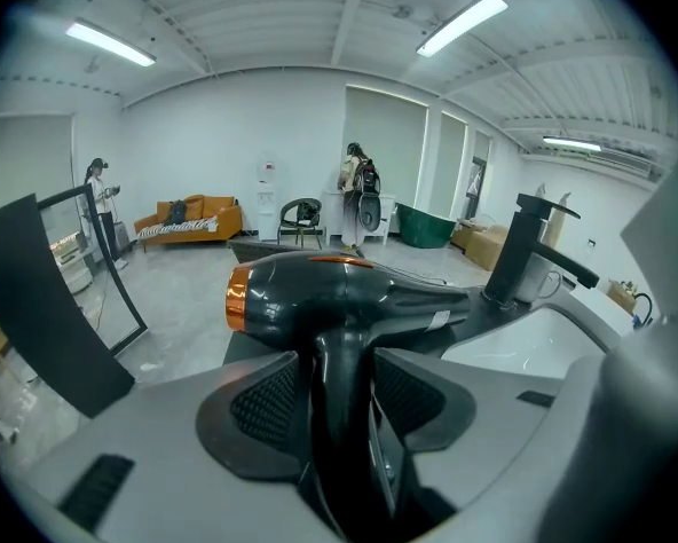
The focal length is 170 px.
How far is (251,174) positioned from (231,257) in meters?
1.322

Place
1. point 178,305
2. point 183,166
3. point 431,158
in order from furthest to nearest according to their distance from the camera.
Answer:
point 431,158 > point 183,166 > point 178,305

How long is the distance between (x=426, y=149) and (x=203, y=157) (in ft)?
12.206

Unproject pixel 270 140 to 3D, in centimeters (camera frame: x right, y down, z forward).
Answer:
(-98.5, -192.3, 206.4)

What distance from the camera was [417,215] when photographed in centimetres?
249.3

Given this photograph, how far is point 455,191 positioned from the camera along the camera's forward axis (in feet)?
9.910

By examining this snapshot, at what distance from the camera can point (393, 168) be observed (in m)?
2.677

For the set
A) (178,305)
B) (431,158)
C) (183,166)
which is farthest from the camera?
(431,158)

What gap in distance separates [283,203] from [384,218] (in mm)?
1586

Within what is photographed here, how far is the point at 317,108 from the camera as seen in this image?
197.7cm

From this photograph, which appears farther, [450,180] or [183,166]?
[450,180]

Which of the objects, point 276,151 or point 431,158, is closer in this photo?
point 276,151

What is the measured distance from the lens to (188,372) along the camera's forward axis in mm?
727

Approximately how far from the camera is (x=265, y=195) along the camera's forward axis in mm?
2167

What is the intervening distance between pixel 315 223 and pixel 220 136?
6.713ft

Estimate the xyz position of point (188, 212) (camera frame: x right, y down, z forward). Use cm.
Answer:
(-225.3, -88.3, 201.7)

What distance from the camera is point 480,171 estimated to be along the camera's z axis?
2.971 meters

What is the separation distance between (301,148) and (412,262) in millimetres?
2315

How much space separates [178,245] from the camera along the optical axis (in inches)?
80.91

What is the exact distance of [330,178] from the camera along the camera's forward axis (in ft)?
8.272

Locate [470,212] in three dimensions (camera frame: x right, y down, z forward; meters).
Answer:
(3.033, -1.348, 3.359)

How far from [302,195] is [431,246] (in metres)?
2.269

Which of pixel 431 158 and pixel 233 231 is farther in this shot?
pixel 431 158
